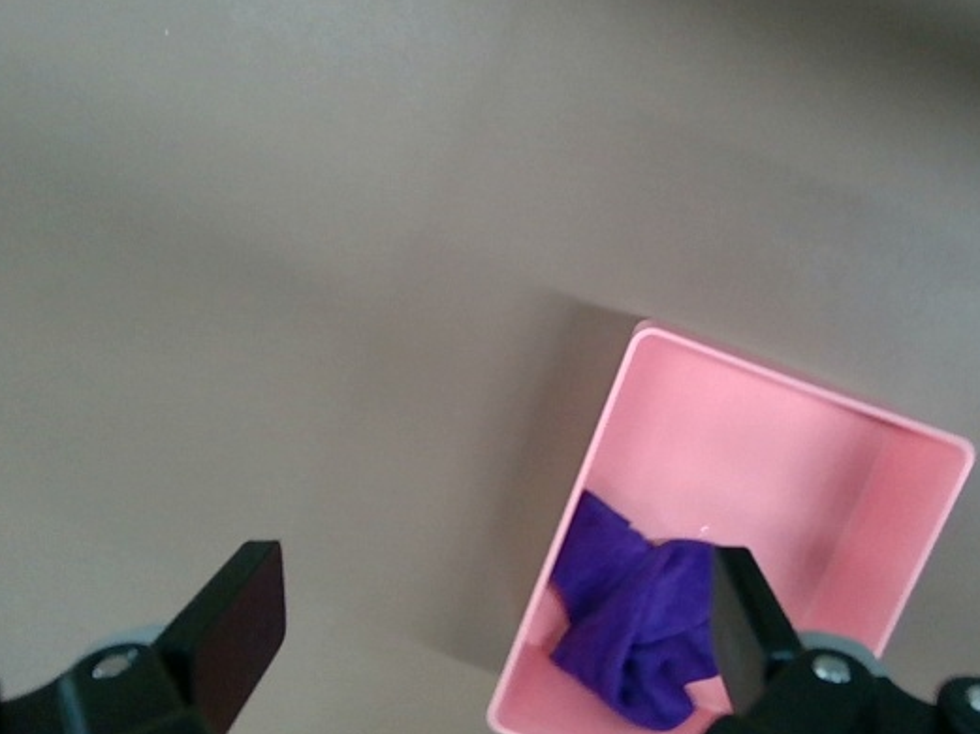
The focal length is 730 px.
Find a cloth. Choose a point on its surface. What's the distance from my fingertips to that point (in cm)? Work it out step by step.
Where the fingertips would meet: pixel (506, 561), depth ≈ 16.4 cm
Cloth: pixel (634, 646), depth ≈ 58.1 cm
Ahead = object depth - fingertip depth = 58.1 - 16.4 = 41.7 cm
Right of the fingertips ≈ 7.6 cm
Down from the fingertips ≈ 22.1 cm
Straight-line distance = √(ahead² + right² + down²) = √(41.7² + 7.6² + 22.1²) = 47.8 cm
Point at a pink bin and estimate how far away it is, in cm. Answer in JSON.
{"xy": [719, 448], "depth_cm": 59.2}
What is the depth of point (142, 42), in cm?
57.5
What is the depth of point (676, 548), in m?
0.597
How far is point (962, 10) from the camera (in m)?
0.536
